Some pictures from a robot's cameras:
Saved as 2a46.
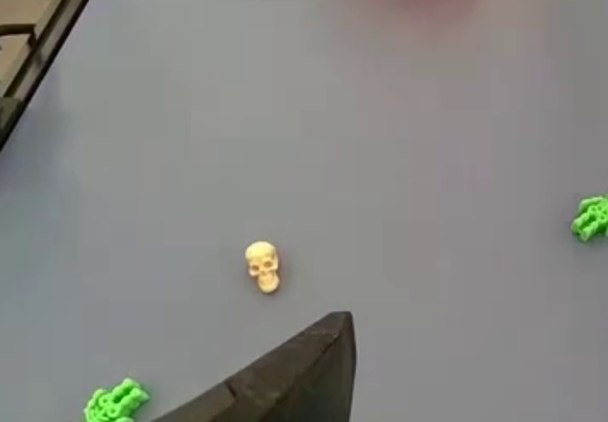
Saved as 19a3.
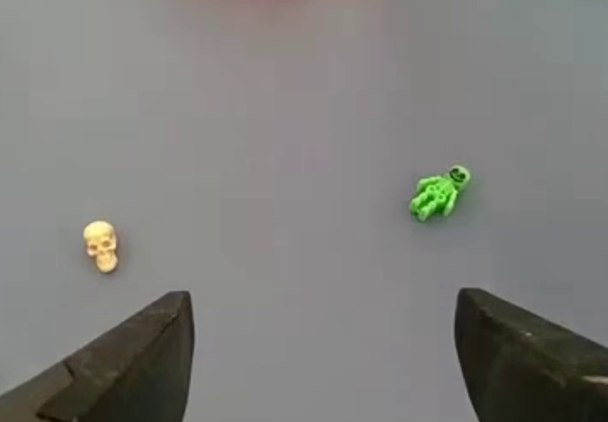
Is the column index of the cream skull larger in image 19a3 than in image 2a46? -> no
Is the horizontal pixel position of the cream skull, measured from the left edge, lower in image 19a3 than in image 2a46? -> yes
